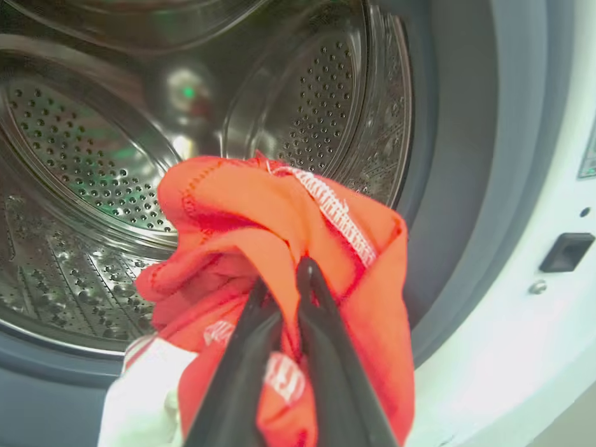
[INFO] Distance (the surface at (426, 349), the surface at (223, 191)): 13.9 centimetres.
[INFO] the surface at (9, 384) ↔ the surface at (471, 355) distance: 26.8 centimetres.
[INFO] farther of the surface at (495, 134) and the surface at (426, 349): The surface at (426, 349).
[INFO] the surface at (223, 191) or the surface at (9, 384) farther away: The surface at (9, 384).
[INFO] the surface at (201, 216) ↔ the surface at (495, 134) distance: 10.1 centimetres.
[INFO] depth of the surface at (471, 355): 18.5 centimetres.
[INFO] the surface at (593, 340) depth: 17.0 centimetres.
